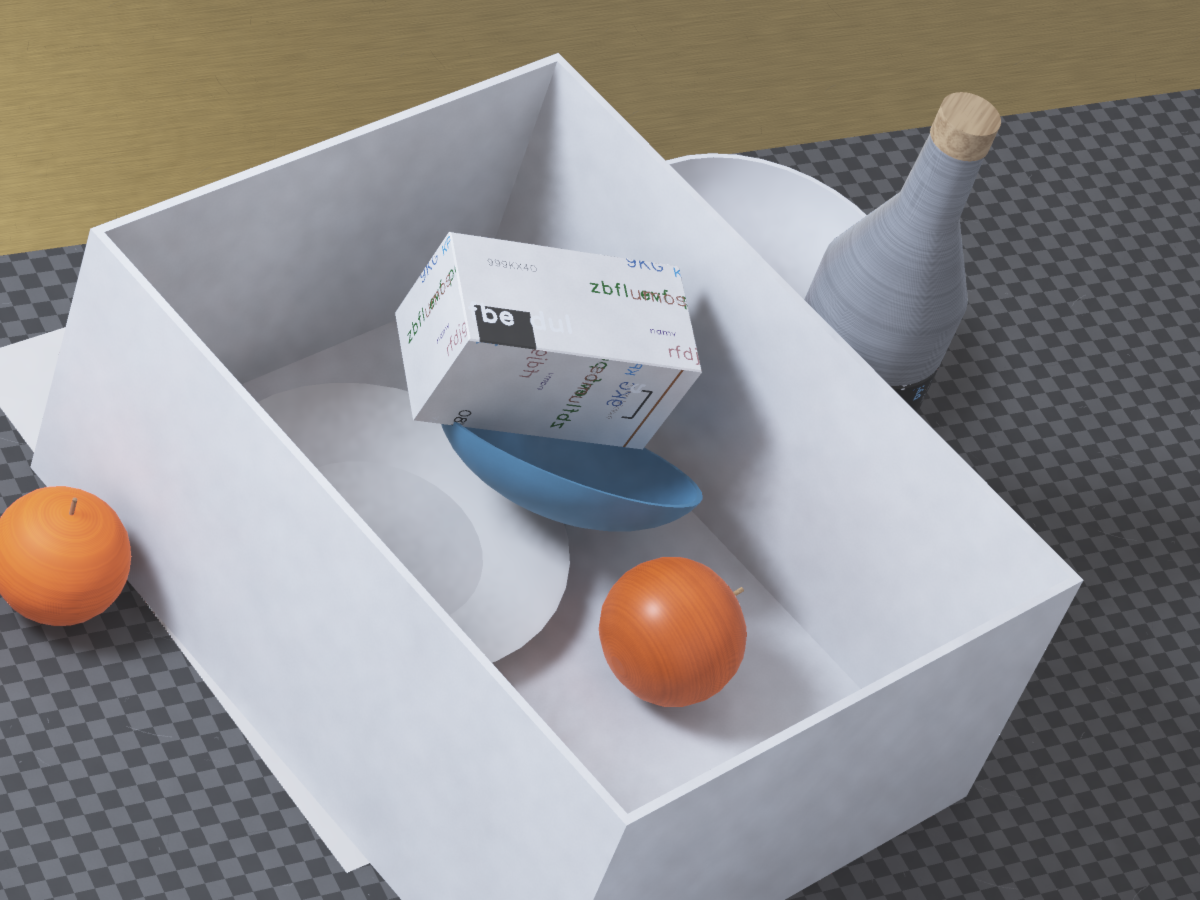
<question>Estimate the real-world distance between the bowl at (585, 464) and the surface at (469, 218).</question>
<answer>0.15 metres</answer>
<question>Tell me: the surface at (574, 854) or the bowl at (585, 464), which is nearer the camera?</question>
<answer>the surface at (574, 854)</answer>
<question>What's the z-distance of the box at (546, 342) from the camera?</question>
<answer>1.98 metres</answer>
<question>Please report the distance between the lens and the surface at (675, 483).</question>
<answer>2.09 metres</answer>
<question>depth from camera for the surface at (372, 338)</question>
<answer>2.16 metres</answer>
<question>The surface at (183, 883) — depth?</question>
<answer>1.89 metres</answer>
<question>How far do you reckon the surface at (372, 338) is from the box at (546, 342)?</question>
<answer>0.20 metres</answer>
<question>i need the depth for the surface at (469, 218)</question>
<answer>2.15 metres</answer>
